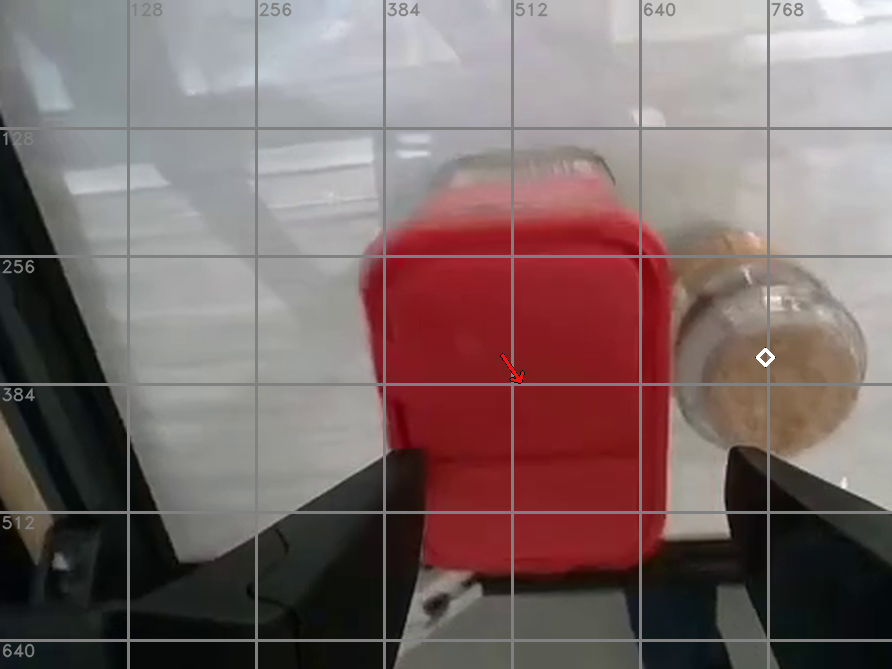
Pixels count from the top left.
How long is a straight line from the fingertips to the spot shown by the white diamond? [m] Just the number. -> 0.045
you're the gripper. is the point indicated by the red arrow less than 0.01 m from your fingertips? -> No
